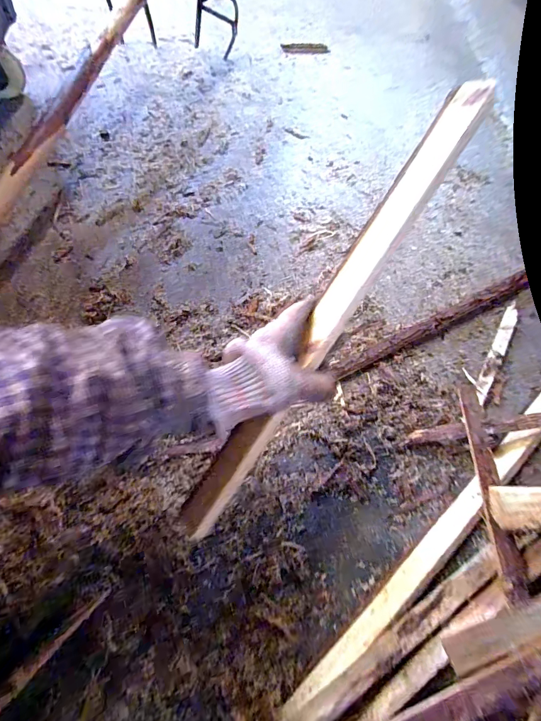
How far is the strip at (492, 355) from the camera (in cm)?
49.8
